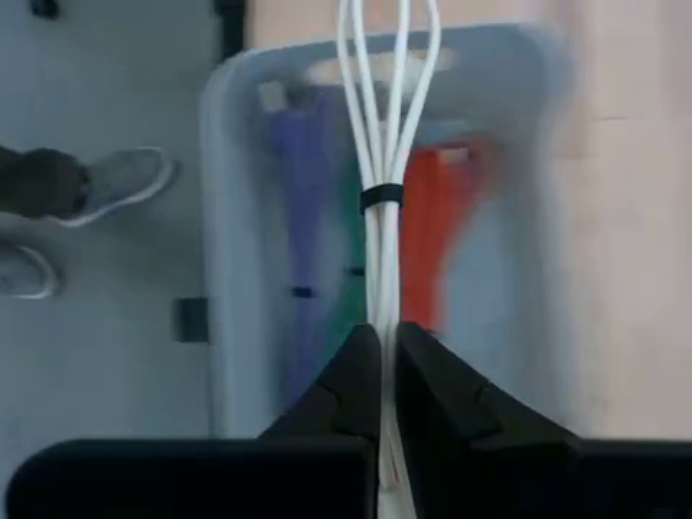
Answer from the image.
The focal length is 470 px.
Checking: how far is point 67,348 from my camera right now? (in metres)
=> 1.116m.
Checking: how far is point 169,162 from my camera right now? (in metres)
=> 1.118m.
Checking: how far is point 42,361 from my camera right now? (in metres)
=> 1.118m.
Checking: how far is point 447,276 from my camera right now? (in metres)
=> 0.254m.
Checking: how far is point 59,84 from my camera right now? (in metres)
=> 1.183m.
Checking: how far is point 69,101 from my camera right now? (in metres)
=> 1.177m.
